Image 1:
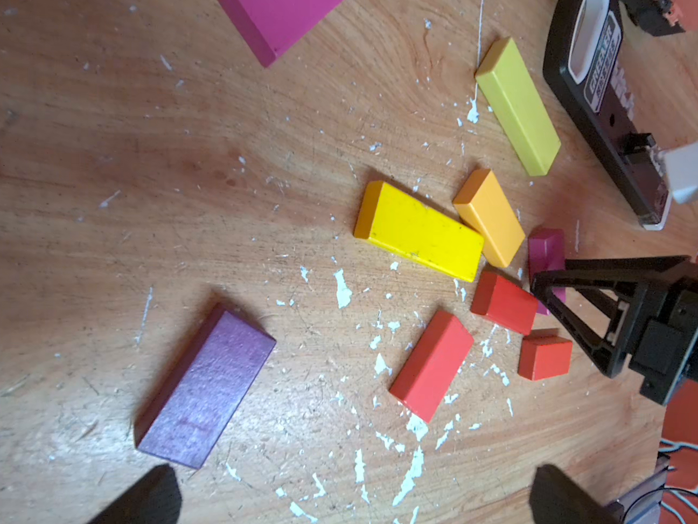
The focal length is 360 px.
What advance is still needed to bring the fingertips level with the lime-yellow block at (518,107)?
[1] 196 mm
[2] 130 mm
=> 1
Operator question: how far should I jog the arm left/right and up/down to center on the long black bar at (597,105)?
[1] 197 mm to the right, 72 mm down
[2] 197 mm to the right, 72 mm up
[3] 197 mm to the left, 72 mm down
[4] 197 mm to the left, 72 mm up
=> 2
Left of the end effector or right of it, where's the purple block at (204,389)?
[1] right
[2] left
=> 2
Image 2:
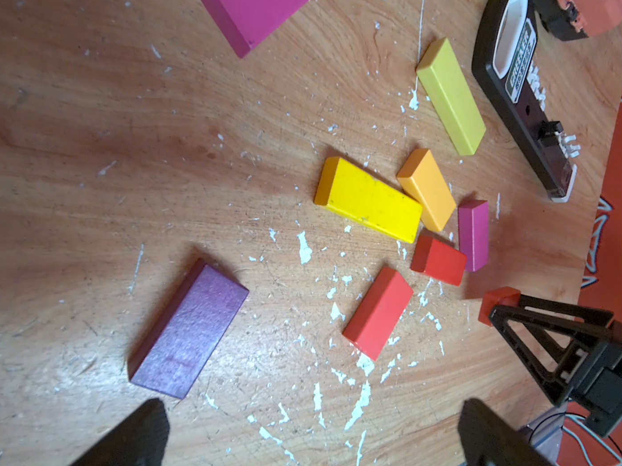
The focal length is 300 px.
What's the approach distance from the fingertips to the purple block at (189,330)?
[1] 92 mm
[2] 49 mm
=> 2
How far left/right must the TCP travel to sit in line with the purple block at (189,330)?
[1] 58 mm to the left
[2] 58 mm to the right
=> 1
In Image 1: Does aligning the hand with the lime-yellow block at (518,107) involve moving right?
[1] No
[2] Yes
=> 2
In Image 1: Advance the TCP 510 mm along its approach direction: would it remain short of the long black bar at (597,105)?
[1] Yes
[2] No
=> 2
